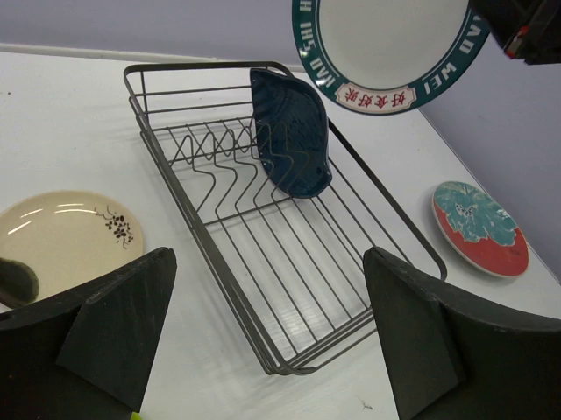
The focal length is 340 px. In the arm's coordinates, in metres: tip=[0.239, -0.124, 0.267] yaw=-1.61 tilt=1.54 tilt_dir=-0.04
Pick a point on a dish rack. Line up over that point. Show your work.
Dish rack: pixel (283, 254)
Where the gripper would land: (189, 379)
Offset right in the image ≈ 0.101 m
Offset up in the image ≈ 0.167 m
Image right, in the arm's axes = (cos(yaw), sin(yaw)) = (cos(-1.61), sin(-1.61)) = (-0.039, -0.999)
Image up, in the arm's axes = (-sin(yaw), cos(yaw)) = (0.999, -0.039)
Move = offset right × image right + offset up × image up = 0.101 × (-0.039, -0.999) + 0.167 × (0.999, -0.039) = (0.163, -0.107) m
Target = tip + move = (0.239, -0.124) + (0.163, -0.107) = (0.402, -0.231) m
Length of the move = √(0.163² + (-0.107)²) = 0.195 m
Lined up to begin with (within 0.02 m)? 0.195 ≥ 0.02, so no
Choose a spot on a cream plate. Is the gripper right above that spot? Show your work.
Cream plate: pixel (73, 236)
Where the gripper would land: (189, 379)
Offset right in the image ≈ -0.152 m
Offset up in the image ≈ 0.135 m
Image right, in the arm's axes = (cos(yaw), sin(yaw)) = (cos(-1.61), sin(-1.61)) = (-0.039, -0.999)
Image up, in the arm's axes = (-sin(yaw), cos(yaw)) = (0.999, -0.039)
Move = offset right × image right + offset up × image up = -0.152 × (-0.039, -0.999) + 0.135 × (0.999, -0.039) = (0.141, 0.147) m
Target = tip + move = (0.239, -0.124) + (0.141, 0.147) = (0.380, 0.023) m
Length of the move = √(0.141² + 0.147²) = 0.204 m
Lined up (within 0.02 m)? 0.204 ≥ 0.02, so no
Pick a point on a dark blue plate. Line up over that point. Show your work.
Dark blue plate: pixel (289, 111)
Where the gripper would land: (189, 379)
Offset right in the image ≈ 0.067 m
Offset up in the image ≈ 0.321 m
Image right, in the arm's axes = (cos(yaw), sin(yaw)) = (cos(-1.61), sin(-1.61)) = (-0.039, -0.999)
Image up, in the arm's axes = (-sin(yaw), cos(yaw)) = (0.999, -0.039)
Move = offset right × image right + offset up × image up = 0.067 × (-0.039, -0.999) + 0.321 × (0.999, -0.039) = (0.318, -0.079) m
Target = tip + move = (0.239, -0.124) + (0.318, -0.079) = (0.557, -0.203) m
Length of the move = √(0.318² + (-0.079)²) = 0.328 m
Lined up to begin with (within 0.02 m)? 0.328 ≥ 0.02, so no
